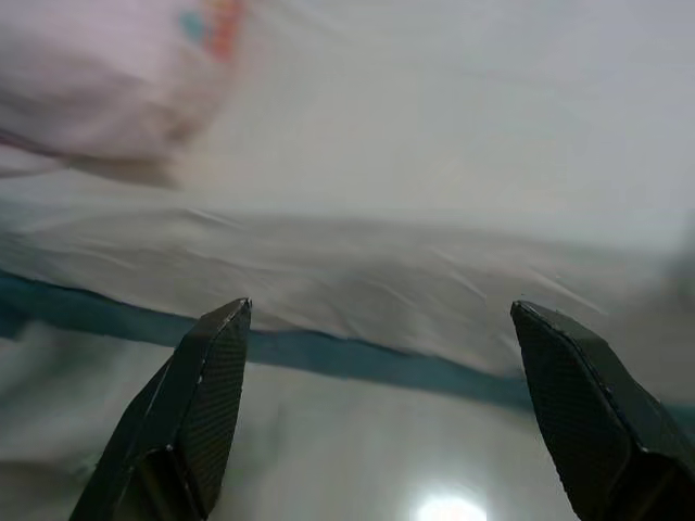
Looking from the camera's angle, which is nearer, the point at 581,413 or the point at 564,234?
the point at 581,413

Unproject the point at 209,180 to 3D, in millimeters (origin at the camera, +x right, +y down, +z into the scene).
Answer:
(-129, -62, 377)

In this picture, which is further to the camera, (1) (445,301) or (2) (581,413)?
(1) (445,301)

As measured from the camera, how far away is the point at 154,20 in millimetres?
327

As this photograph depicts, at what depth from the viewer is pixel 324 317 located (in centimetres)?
44.8

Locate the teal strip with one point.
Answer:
[358,352]

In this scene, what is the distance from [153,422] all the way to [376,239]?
30.3 cm

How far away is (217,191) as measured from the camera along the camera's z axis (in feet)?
1.239

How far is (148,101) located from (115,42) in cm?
4.6

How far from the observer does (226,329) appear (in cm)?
9.1

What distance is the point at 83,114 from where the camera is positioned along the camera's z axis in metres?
0.350

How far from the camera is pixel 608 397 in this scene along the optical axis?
71 mm

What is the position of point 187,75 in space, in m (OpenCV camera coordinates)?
(-0.125, -0.132, 0.316)

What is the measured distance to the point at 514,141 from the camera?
385mm

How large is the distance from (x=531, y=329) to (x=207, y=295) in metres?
0.417

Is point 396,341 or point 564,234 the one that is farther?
point 396,341

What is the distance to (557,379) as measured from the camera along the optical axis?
0.283ft

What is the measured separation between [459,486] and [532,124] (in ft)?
1.753
